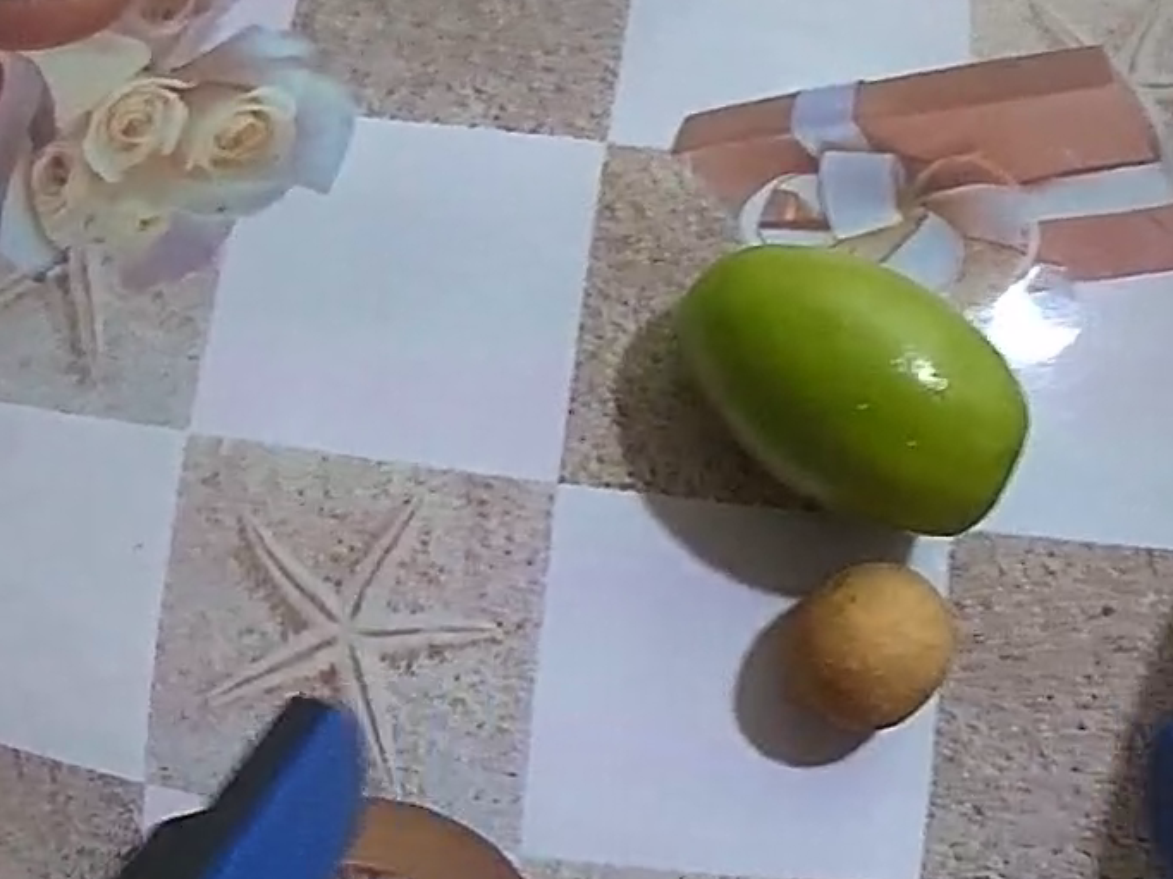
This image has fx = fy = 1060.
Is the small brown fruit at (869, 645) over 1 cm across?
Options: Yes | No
Yes
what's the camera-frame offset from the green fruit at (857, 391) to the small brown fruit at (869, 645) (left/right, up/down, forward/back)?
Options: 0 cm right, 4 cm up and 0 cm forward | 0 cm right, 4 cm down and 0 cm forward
0 cm right, 4 cm down and 0 cm forward
